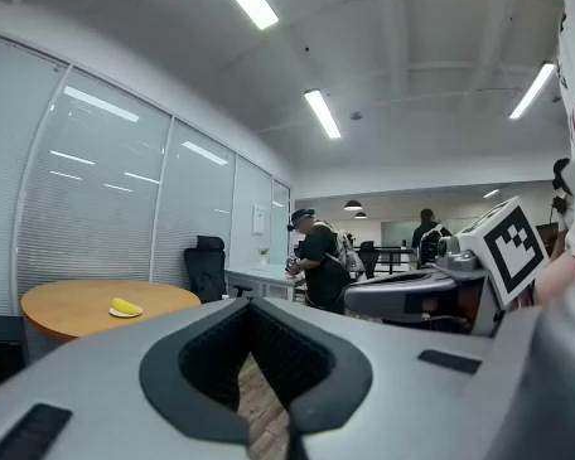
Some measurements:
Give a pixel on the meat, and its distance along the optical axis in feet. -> can't see any meat
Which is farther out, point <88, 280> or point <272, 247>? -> point <272, 247>
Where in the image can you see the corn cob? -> <126, 306>
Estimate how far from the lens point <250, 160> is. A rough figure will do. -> 9 feet
